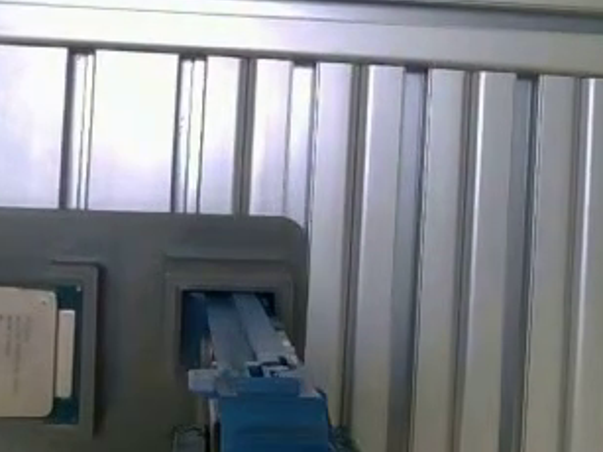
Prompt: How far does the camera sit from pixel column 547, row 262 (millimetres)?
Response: 292

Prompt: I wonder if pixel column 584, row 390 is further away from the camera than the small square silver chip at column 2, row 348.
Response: Yes

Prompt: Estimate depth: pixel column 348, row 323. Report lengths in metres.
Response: 0.283

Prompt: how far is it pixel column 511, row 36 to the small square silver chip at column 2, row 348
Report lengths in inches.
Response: 8.2

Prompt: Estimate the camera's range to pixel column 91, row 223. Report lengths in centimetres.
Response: 25.9

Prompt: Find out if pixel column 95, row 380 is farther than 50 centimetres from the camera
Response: No

